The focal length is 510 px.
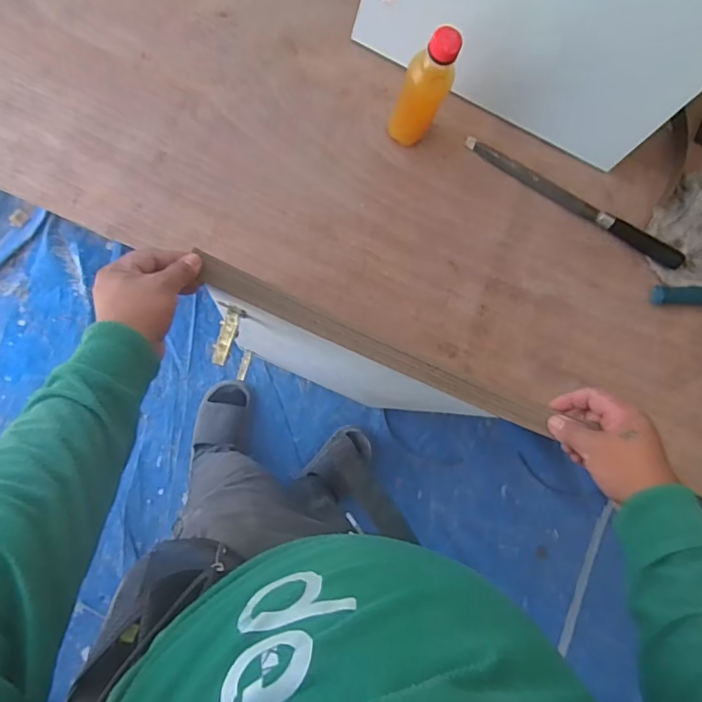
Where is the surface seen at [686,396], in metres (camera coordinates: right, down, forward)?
(0.463, 0.062, 0.703)

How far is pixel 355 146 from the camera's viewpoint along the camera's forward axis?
0.648 meters

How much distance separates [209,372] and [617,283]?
2.925 ft

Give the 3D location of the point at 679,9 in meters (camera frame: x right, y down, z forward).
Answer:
(0.334, -0.347, 0.518)

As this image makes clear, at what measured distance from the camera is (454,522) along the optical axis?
1.299 m

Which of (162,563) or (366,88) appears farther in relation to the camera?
(366,88)

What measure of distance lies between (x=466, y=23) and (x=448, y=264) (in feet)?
0.898

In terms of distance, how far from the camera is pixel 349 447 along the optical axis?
1223mm

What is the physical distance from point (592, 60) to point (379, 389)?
0.831 meters

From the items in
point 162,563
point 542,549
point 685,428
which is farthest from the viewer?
point 542,549

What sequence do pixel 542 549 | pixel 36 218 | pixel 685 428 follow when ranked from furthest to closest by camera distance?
pixel 542 549, pixel 36 218, pixel 685 428

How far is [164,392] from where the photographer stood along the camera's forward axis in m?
1.209

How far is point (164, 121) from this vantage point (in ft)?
2.014

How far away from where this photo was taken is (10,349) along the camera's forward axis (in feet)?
3.773

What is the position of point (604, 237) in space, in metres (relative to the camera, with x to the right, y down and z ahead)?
(0.341, -0.153, 0.686)

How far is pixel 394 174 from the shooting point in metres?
0.653

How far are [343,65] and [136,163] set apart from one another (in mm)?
284

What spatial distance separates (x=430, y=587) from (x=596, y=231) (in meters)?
0.567

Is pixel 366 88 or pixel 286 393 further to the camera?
pixel 286 393

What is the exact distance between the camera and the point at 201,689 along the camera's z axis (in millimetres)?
249

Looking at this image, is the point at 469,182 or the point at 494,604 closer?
the point at 494,604

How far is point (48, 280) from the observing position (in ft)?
3.892

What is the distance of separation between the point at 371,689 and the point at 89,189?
1.976ft
